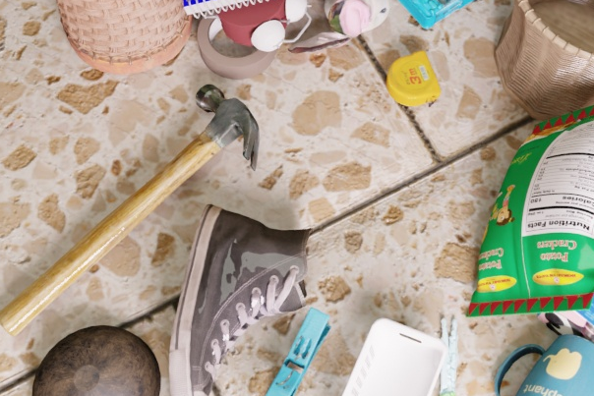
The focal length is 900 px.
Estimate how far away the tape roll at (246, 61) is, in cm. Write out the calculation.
Opposite edges: (197, 25), (269, 66)
Real size ≈ 9.9 cm
Size in the image = √((269 − 197)² + (66 − 25)²) = 83 px
Distance from the camera = focal length × real size ÷ size in the image = 900 × 9.9 ÷ 83 = 107.3 cm
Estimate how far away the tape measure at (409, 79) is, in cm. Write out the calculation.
Opposite edges: (402, 56), (419, 105)
Real size ≈ 6.2 cm
Size in the image = √((419 − 402)² + (105 − 56)²) = 52 px
Distance from the camera = focal length × real size ÷ size in the image = 900 × 6.2 ÷ 52 = 107.3 cm
